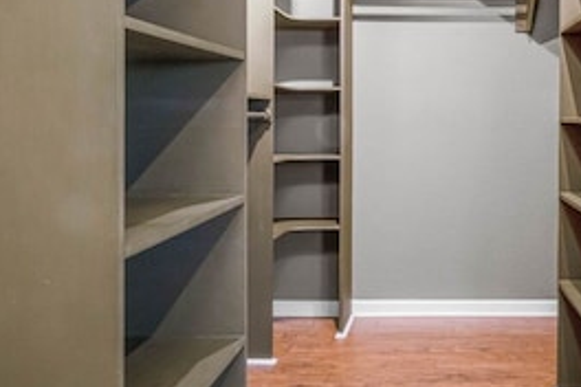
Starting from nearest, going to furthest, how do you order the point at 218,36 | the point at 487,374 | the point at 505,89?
the point at 218,36 → the point at 487,374 → the point at 505,89

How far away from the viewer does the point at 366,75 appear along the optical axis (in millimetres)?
3460

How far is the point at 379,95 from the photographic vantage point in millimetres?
3463

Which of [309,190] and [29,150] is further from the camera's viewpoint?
[309,190]

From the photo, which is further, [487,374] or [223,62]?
[487,374]

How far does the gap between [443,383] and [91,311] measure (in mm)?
2012

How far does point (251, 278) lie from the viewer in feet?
10.0

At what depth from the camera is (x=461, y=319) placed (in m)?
3.47

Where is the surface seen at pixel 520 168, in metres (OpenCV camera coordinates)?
(1.27, -0.13, 3.34)

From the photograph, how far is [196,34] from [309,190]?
2.06 meters

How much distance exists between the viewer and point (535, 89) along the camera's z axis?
3.24m

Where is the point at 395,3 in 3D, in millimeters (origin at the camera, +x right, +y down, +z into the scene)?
(567, -1044, 3331)

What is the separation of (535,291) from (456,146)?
915 mm

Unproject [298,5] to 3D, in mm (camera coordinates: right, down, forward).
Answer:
(44, -1042, 3457)

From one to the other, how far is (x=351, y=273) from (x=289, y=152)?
748mm

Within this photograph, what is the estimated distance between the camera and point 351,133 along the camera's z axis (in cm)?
345

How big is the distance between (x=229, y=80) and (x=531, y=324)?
247 cm

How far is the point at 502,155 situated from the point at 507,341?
3.17 feet

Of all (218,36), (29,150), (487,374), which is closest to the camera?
(29,150)

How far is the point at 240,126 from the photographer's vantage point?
1629 millimetres

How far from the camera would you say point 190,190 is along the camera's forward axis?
1659 millimetres

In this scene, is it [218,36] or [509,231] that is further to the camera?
[509,231]

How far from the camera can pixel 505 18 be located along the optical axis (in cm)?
320
